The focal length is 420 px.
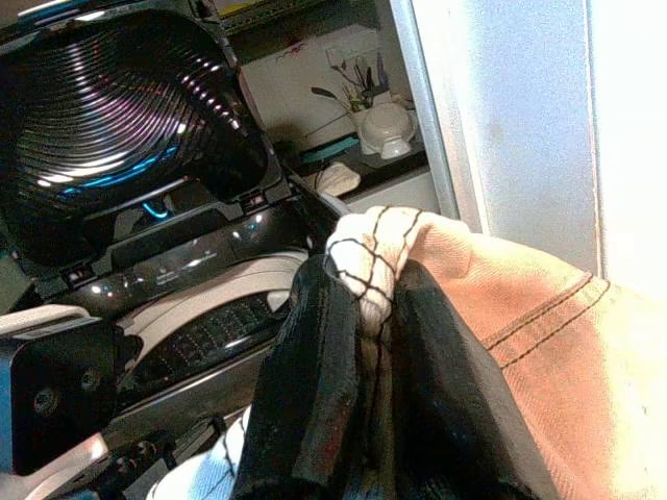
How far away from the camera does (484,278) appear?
0.340ft

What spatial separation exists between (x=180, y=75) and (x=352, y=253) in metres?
0.701

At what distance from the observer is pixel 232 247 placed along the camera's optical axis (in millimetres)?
790

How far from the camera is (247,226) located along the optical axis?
2.546 ft

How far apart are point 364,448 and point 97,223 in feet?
2.513

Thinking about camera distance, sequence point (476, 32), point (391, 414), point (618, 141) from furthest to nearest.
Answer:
1. point (476, 32)
2. point (618, 141)
3. point (391, 414)

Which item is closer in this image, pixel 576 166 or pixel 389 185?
pixel 576 166

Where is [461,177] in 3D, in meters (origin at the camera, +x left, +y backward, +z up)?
(-0.112, -0.359, 0.056)

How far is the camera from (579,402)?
0.094 metres

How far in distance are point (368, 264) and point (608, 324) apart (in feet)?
0.217

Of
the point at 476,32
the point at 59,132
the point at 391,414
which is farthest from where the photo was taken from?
the point at 59,132

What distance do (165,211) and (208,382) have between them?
1.391 ft

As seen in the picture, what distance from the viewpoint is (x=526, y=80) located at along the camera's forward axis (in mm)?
254

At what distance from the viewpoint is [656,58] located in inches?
7.92

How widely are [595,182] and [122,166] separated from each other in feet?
2.179

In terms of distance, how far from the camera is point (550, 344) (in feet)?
0.327

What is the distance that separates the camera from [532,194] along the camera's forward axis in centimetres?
29.2

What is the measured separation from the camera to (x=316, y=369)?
2.39 inches

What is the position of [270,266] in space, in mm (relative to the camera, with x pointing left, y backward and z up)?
(119, -834, -45)

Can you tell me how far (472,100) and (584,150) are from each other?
0.347 ft

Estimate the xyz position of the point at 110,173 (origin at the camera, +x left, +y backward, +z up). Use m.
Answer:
(0.354, -0.676, 0.113)

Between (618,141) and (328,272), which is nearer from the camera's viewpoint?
(328,272)

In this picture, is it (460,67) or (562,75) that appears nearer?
(562,75)
